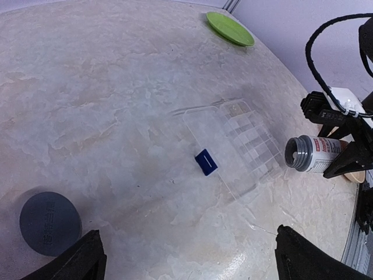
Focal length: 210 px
the pill bottle near 312,155 sideways correction:
Right 16.1 cm
forward end effector travel left to the pill bottle near 312,155:
13.8 cm
remaining stroke from the gripper tips to the grey cap near 50,215:
2.6 cm
the grey cap near 50,215 left or right of hand:
Left
